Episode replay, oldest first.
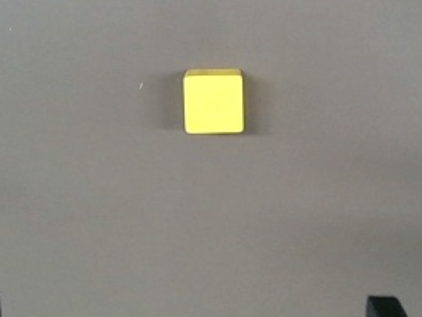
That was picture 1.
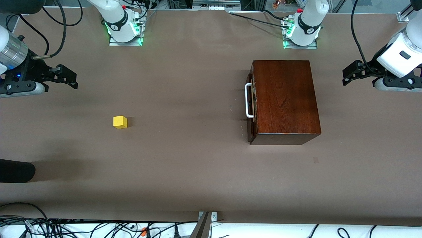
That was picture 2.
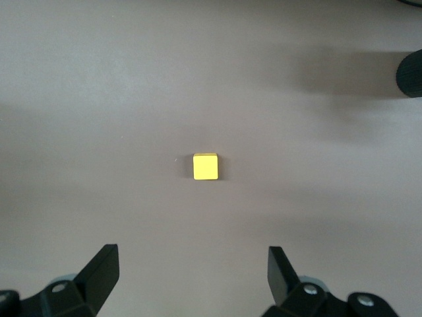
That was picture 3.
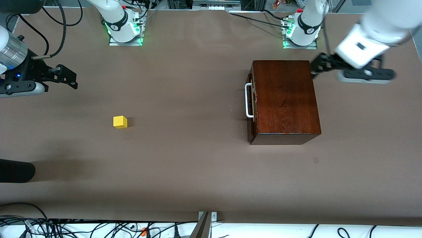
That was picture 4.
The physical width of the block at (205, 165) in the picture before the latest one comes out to 52 mm.
